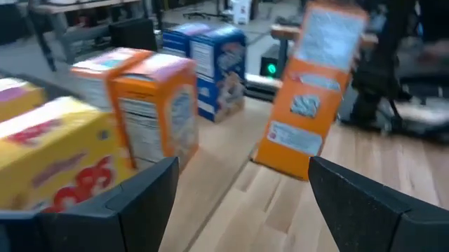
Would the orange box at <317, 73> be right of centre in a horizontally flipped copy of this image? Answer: no
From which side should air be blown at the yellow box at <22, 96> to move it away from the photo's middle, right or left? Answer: right
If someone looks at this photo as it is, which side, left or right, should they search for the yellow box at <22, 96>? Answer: left
